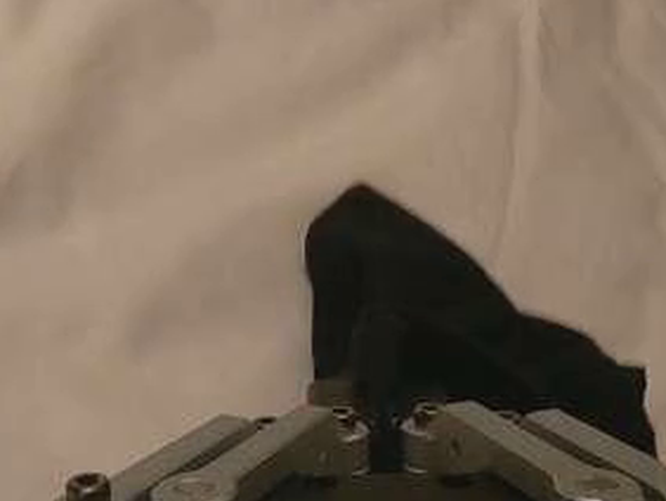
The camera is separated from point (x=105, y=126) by 28.8 cm.
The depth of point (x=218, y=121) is 32.3 cm.
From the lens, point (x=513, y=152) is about 42.0 cm away.
